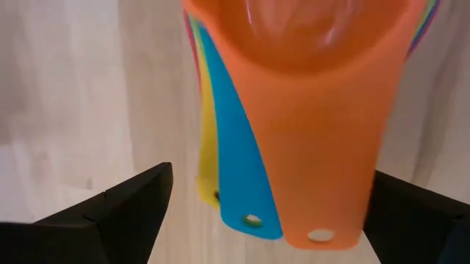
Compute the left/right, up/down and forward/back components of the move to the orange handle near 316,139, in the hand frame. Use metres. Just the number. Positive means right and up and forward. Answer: (0.015, 0.028, -0.026)
